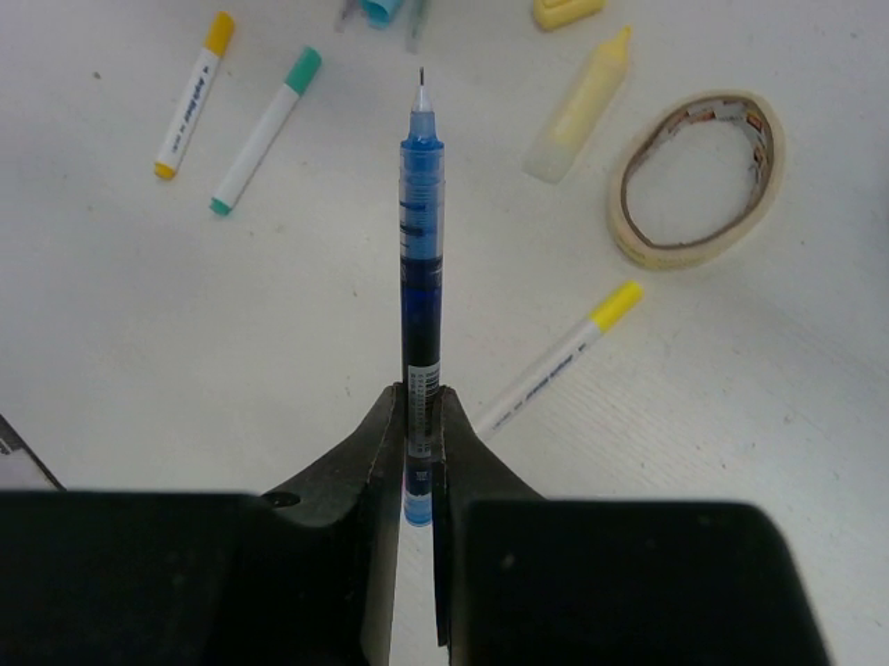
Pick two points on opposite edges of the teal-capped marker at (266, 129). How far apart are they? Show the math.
Real size ≈ 12.3 cm
Edges: (215, 212), (316, 51)
Apparent size = √((316 − 215)² + (212 − 51)²) = 190 px
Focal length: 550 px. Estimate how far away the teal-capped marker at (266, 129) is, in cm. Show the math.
Distance = focal length × real size / apparent size = 550 × 12.3 / 190 = 35.6 cm
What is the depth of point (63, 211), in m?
0.37
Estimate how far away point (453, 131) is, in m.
0.33
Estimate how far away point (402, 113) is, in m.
0.34
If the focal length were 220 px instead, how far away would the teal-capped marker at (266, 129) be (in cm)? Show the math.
Distance = focal length × real size / apparent size = 220 × 12.3 / 190 = 14.2 cm
